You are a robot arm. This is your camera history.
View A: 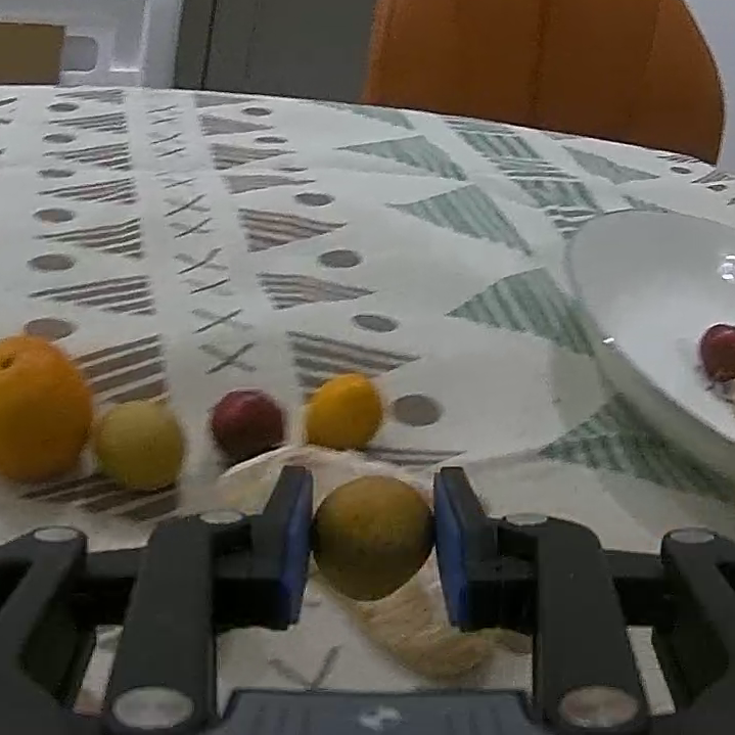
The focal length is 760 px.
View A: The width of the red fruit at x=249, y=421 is 23 mm.
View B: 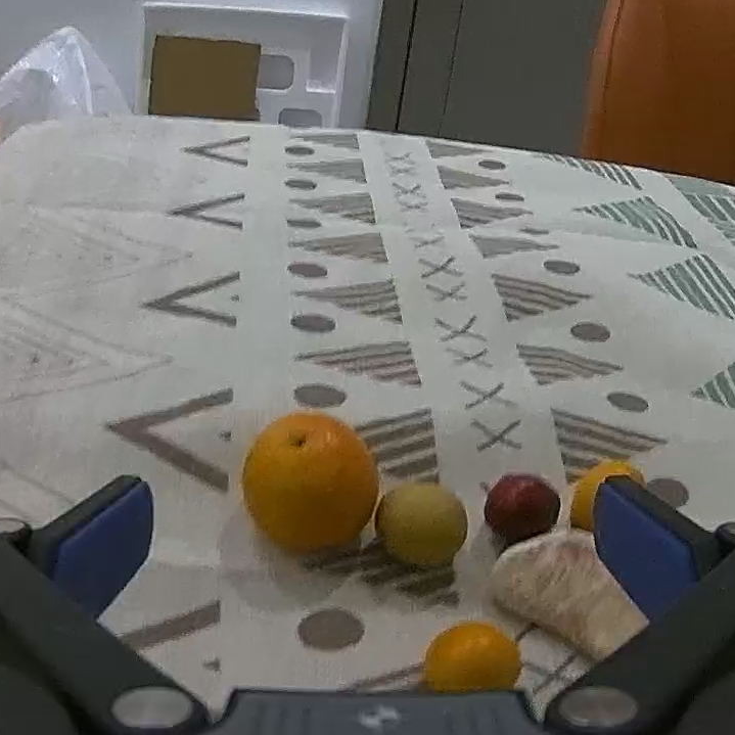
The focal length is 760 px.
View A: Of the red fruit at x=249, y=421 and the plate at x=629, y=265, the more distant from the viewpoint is the plate.
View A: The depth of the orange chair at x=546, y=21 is 818 mm.
